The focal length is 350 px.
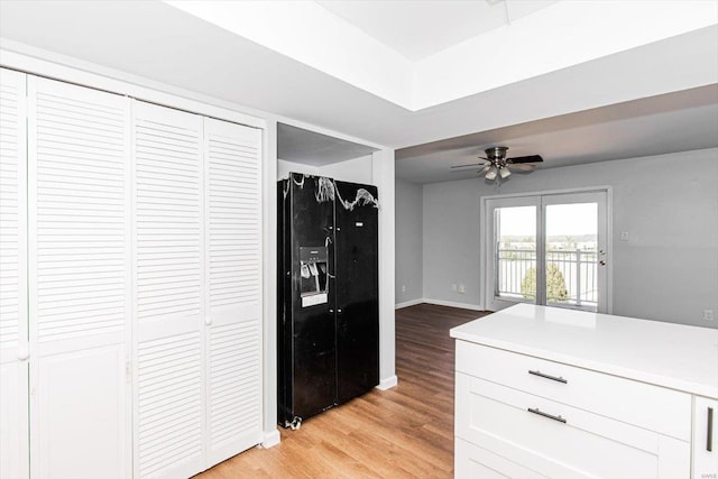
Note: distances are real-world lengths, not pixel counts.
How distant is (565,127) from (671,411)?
2844 millimetres

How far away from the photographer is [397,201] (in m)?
6.46

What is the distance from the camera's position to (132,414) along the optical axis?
1.77m

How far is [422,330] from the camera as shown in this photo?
5.08m

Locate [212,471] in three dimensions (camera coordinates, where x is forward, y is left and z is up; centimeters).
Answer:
(204, 85, -135)

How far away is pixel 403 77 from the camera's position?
85.4 inches

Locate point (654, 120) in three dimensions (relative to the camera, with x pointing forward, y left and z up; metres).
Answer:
(3.14, -2.66, 1.07)

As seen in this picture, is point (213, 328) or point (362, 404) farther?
point (362, 404)

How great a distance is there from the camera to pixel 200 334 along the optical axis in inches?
79.9

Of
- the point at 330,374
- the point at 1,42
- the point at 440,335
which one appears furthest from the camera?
the point at 440,335

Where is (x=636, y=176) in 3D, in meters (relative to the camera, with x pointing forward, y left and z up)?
(4.74, -3.77, 0.85)

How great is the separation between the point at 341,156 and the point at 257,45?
1.92 meters

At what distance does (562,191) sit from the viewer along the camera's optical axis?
17.5 ft

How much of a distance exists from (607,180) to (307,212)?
15.2ft

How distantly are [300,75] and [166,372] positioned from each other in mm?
1722

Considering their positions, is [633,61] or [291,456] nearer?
[633,61]

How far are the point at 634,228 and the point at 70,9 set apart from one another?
598 cm

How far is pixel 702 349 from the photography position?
4.47 feet

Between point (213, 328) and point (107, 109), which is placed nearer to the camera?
point (107, 109)

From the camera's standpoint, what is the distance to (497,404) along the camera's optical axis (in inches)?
62.3

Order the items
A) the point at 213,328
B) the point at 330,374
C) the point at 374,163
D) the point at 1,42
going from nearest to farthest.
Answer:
1. the point at 1,42
2. the point at 213,328
3. the point at 330,374
4. the point at 374,163

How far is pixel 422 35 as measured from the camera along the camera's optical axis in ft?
6.36

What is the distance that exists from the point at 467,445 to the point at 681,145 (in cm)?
454
